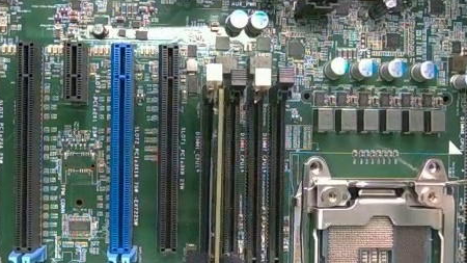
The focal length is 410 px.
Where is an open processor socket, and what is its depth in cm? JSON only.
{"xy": [376, 256], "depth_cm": 18.7}
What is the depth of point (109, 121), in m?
0.18
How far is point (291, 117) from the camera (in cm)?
18.8
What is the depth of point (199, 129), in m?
0.19
